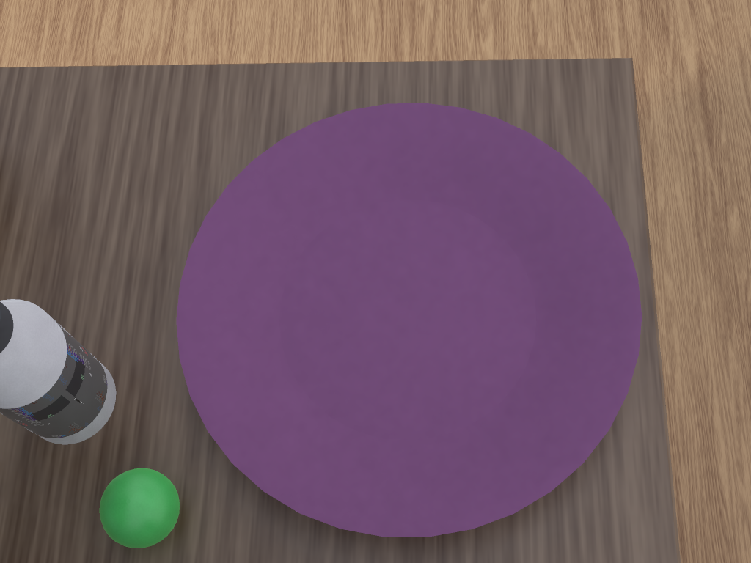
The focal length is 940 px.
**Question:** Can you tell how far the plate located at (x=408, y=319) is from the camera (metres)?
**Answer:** 0.512 m

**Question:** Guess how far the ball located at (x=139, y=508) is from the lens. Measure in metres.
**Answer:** 0.448 m

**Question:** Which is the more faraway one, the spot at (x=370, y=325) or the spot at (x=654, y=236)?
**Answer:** The spot at (x=654, y=236)

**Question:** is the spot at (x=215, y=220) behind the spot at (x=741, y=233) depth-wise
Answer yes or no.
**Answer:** No

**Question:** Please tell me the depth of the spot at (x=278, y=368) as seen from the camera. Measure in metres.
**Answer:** 0.504 m

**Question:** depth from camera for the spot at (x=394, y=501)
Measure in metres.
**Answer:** 0.462 m

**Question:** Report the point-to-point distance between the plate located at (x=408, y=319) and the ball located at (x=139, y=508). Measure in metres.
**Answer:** 0.170 m

